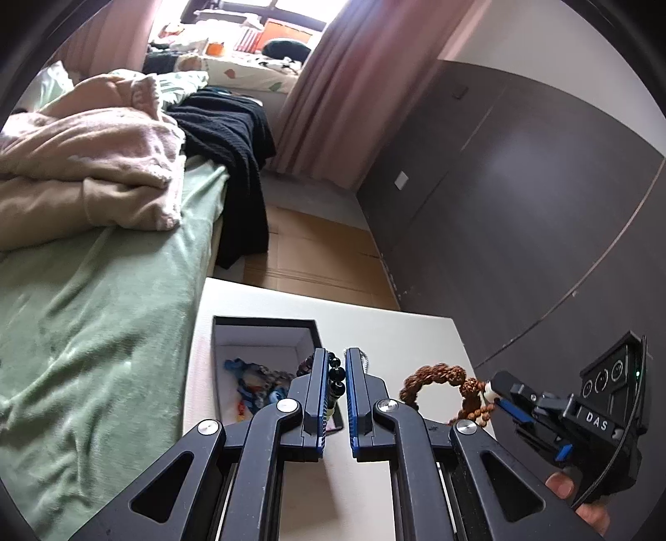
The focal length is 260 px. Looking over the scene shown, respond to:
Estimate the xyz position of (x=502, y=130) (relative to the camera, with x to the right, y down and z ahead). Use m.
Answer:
(0.643, -0.610, 0.683)

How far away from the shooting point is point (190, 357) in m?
0.227

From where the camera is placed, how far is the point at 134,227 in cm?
27.2

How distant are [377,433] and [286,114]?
1499 millimetres

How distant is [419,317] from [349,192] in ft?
4.817

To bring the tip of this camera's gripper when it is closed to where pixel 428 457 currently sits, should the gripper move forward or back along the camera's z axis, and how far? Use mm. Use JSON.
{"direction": "back", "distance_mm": 75}

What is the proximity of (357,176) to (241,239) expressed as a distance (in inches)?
40.73

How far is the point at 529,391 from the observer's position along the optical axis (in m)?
0.138

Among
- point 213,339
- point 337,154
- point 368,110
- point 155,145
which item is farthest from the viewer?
point 337,154

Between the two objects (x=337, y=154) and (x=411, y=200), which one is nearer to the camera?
(x=411, y=200)

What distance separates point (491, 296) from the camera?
2.356ft

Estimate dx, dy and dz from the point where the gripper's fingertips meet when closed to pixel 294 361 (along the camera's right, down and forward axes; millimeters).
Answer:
(-46, 47, 149)

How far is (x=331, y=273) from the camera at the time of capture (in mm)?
1098

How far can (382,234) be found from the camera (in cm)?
136.9

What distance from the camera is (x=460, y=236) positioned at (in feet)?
2.857

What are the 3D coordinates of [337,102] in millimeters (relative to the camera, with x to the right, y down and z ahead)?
(13, -1050, 1158)

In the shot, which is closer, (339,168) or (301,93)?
(301,93)

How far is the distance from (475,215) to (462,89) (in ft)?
2.361

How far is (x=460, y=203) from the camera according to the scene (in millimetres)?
889

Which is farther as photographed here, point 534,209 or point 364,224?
point 364,224

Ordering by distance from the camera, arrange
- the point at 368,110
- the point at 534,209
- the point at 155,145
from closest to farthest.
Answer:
the point at 155,145 < the point at 534,209 < the point at 368,110

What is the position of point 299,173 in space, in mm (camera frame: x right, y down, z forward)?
(-226, -728, 1482)

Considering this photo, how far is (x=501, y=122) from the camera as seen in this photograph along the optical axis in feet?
2.238

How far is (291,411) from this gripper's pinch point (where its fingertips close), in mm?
57

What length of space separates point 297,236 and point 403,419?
3.756 feet

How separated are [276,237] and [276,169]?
607 millimetres

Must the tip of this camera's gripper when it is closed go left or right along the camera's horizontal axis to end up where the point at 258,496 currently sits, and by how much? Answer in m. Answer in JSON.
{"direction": "left", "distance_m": 0.017}
